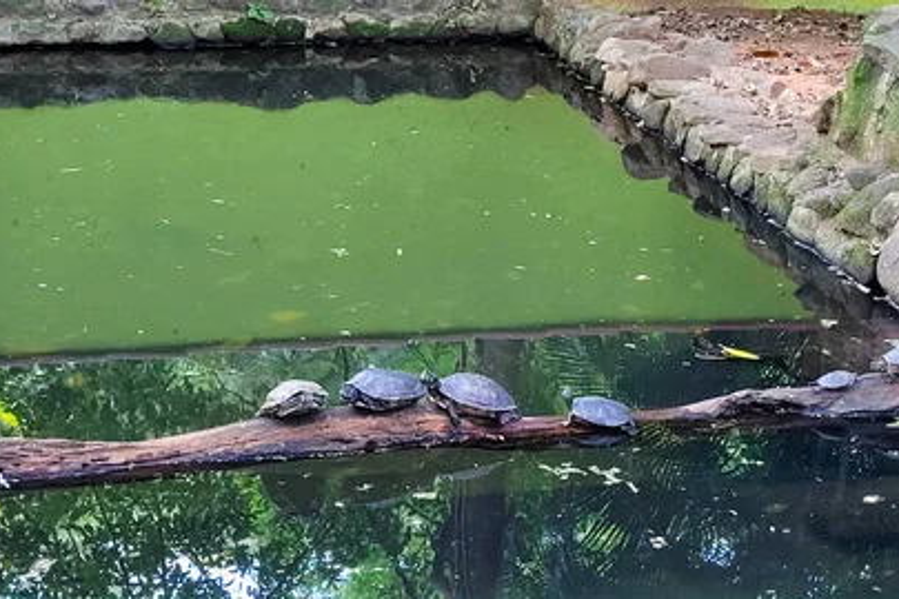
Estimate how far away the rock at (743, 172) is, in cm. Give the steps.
Endpoints: (750, 155), (735, 194)
Actual size: about 20.5 cm
Apparent size = sqrt((750 - 735)^2 + (194 - 155)^2) = 42 px
Focal length: about 1440 px
Distance from the camera = focal length * actual size / apparent size = 1440 * 20.5 / 42 = 702.9 cm
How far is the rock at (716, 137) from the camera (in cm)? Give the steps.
Endpoints: (683, 158), (757, 127)
Actual size: about 41.5 cm
Apparent size = sqrt((757 - 683)^2 + (158 - 127)^2) = 80 px
Distance from the camera = focal length * actual size / apparent size = 1440 * 41.5 / 80 = 747.0 cm
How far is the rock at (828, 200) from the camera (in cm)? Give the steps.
Endpoints: (795, 204), (850, 185)
Actual size: about 25.4 cm
Apparent size = sqrt((850 - 795)^2 + (204 - 185)^2) = 58 px
Distance from the camera = focal length * actual size / apparent size = 1440 * 25.4 / 58 = 630.6 cm
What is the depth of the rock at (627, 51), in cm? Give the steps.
Endpoints: (600, 45), (659, 49)
Actual size: about 37.4 cm
Apparent size = sqrt((659 - 600)^2 + (49 - 45)^2) = 59 px
Distance from the camera = focal length * actual size / apparent size = 1440 * 37.4 / 59 = 912.8 cm
